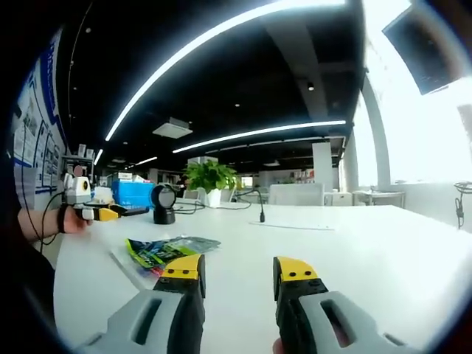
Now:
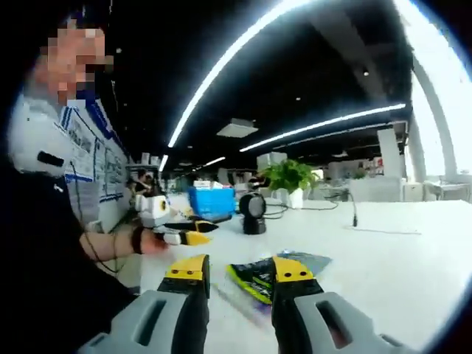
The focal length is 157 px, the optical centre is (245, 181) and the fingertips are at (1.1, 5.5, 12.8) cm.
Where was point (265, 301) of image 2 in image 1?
[146, 266]
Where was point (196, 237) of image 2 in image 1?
[107, 213]
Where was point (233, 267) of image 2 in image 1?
[130, 242]
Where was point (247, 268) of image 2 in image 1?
[143, 245]
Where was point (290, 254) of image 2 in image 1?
[185, 238]
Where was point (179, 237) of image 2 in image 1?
[93, 212]
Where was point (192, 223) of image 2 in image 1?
[107, 204]
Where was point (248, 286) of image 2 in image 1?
[137, 256]
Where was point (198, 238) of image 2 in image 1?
[109, 214]
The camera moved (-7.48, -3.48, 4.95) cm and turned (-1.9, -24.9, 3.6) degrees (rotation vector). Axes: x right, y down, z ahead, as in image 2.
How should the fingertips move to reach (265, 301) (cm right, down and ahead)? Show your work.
Match in image 1: (146, 266)
Lens distortion: too large to triangulate
Depth ≈ 15.4 cm
Right of the camera ≈ 2.5 cm
Down from the camera ≈ 15.1 cm
From the fingertips = (right, down, depth) - fingertips = (2.5, 15.1, 15.4) - (1.1, 5.5, 12.8) = (1.4, 9.6, 2.6) cm
Between the fingers? no
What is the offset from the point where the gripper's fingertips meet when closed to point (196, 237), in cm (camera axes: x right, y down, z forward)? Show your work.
Match in image 1: (107, 213)
Lens distortion: too large to triangulate
Depth ≈ 27.4 cm
Right of the camera ≈ -9.3 cm
Down from the camera ≈ 10.7 cm
From the fingertips = (right, down, depth) - fingertips = (-9.3, 10.7, 27.4) - (1.1, 5.5, 12.8) = (-10.4, 5.2, 14.6) cm
Between the fingers? no
